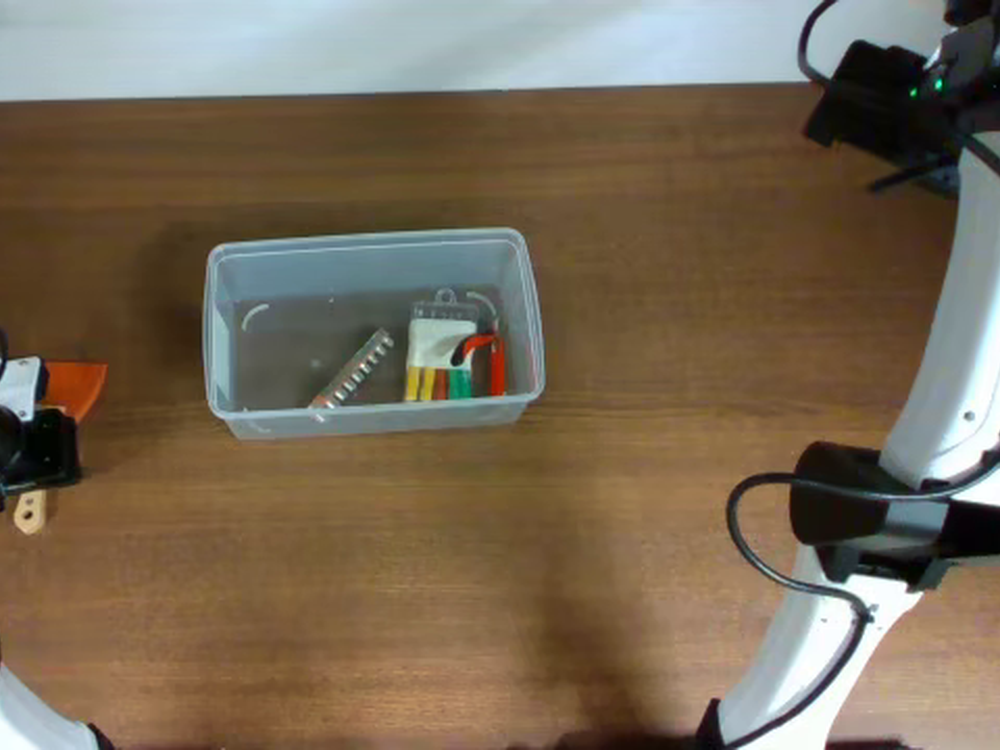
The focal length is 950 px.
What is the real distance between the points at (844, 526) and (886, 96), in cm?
28.7
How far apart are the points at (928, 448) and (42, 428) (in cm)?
68.1
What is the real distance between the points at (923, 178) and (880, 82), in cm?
6.8
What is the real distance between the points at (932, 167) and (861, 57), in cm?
9.0
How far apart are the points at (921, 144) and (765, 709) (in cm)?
37.6
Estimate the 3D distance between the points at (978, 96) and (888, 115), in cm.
14.9
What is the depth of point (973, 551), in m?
0.532
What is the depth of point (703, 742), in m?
0.706
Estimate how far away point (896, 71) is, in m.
0.609
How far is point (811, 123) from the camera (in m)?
0.648
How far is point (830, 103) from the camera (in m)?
0.638
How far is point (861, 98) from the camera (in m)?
0.615
